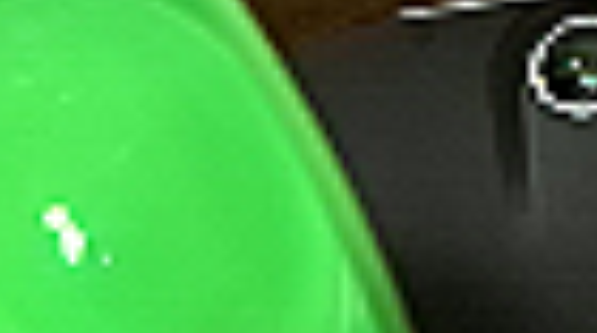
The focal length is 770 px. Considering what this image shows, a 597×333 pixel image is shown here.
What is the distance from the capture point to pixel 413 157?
476 mm

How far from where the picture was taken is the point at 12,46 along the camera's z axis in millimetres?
178

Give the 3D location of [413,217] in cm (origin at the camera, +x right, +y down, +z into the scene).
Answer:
(6.8, 3.1, 46.6)

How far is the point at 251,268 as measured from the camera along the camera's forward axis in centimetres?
16.6

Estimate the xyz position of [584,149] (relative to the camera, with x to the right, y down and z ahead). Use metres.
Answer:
(0.160, -0.009, 0.447)

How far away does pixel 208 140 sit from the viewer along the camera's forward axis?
6.40 inches

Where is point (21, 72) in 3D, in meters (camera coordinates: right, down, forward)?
(-0.065, -0.022, 0.179)

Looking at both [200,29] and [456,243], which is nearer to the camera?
[200,29]

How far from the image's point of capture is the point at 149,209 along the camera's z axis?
0.176 m

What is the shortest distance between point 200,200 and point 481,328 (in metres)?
0.317

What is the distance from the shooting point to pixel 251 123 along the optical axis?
0.499 ft

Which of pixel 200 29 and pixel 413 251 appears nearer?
pixel 200 29

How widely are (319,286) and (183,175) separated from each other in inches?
1.58

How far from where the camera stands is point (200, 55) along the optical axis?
155 mm

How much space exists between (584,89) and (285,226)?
32.9 centimetres

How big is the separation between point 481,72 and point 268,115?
0.360m

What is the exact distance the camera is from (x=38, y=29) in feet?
0.576

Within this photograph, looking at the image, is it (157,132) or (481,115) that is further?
(481,115)

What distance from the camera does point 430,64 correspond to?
0.490 metres

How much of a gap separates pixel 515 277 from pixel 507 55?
0.131 metres

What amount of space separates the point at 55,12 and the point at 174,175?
0.146 feet
